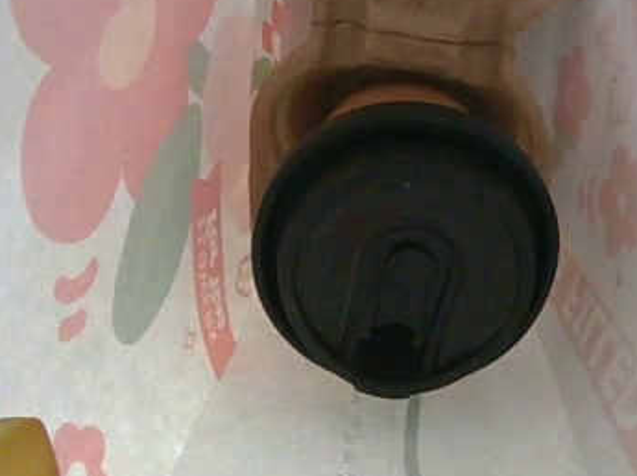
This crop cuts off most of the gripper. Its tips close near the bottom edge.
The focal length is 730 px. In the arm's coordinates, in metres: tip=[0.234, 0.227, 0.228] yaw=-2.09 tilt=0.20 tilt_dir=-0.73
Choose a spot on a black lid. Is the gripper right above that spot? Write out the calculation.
Black lid: at (407, 224)
Going straight down, the gripper lands at: (393, 212)
Gap right in the image ~ 0.004 m
Gap up in the image ~ -0.002 m
Image right, in the arm's axes = (cos(yaw), sin(yaw)) = (cos(-2.09), sin(-2.09)) = (-0.496, -0.868)
Image up, in the arm's axes = (-sin(yaw), cos(yaw)) = (0.868, -0.496)
Move = gap right * image right + gap up * image up = 0.004 * (-0.496, -0.868) + (-0.002) * (0.868, -0.496) = (-0.004, -0.002) m
Goal = tip + move = (0.234, 0.227) + (-0.004, -0.002) = (0.230, 0.225) m
Length of the move = sqrt((-0.004)**2 + (-0.002)**2) = 0.004 m
Lined up (within 0.02 m)? 0.004 < 0.02, so yes
